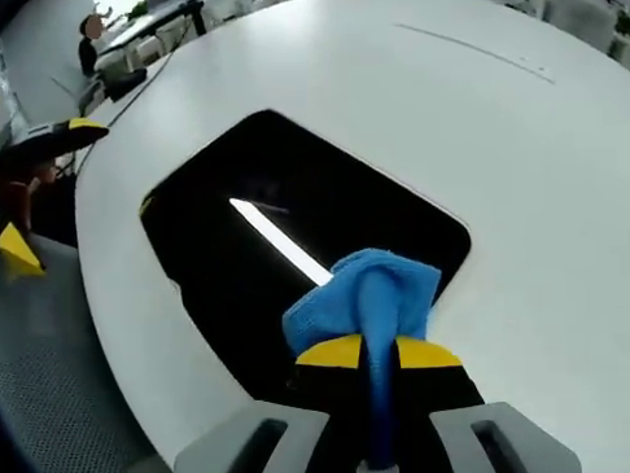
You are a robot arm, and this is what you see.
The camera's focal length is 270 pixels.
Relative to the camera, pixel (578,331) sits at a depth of 10.2cm.
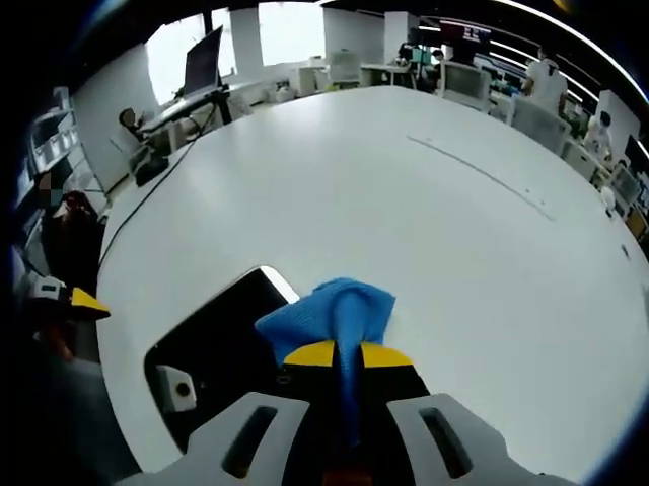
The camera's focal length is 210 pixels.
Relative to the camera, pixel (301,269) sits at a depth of 17.3cm.
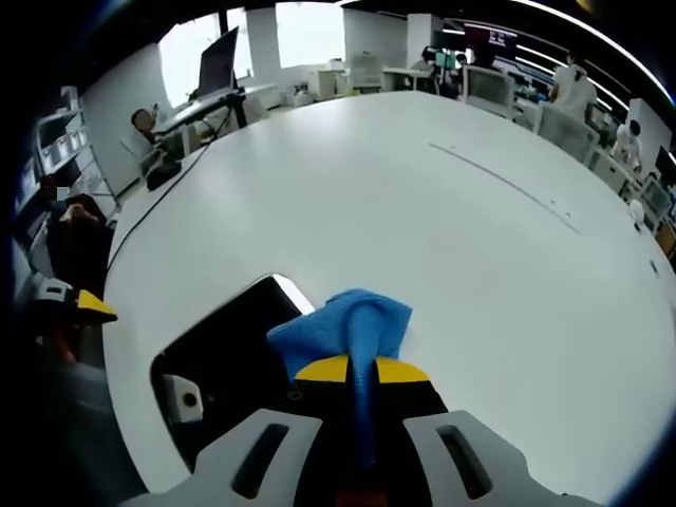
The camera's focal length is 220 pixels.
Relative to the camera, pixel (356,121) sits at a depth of 42.7cm.
